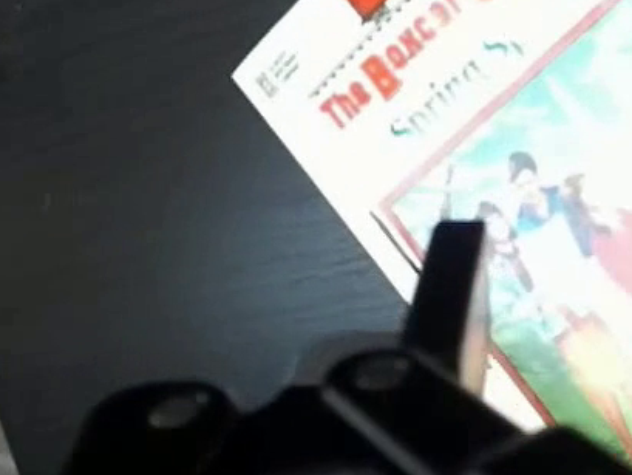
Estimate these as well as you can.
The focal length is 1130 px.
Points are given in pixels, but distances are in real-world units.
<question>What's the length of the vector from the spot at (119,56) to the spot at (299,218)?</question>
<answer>around 3.0 inches</answer>
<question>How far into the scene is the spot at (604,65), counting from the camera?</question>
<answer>around 10.5 inches</answer>
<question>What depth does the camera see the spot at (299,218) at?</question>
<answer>around 13.5 inches</answer>
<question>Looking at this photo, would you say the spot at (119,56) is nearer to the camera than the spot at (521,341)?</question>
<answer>no</answer>
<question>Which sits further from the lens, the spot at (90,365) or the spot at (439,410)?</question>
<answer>the spot at (90,365)</answer>
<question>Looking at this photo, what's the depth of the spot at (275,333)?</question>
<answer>around 14.1 inches</answer>
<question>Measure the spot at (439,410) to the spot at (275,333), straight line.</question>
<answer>around 9.8 inches</answer>
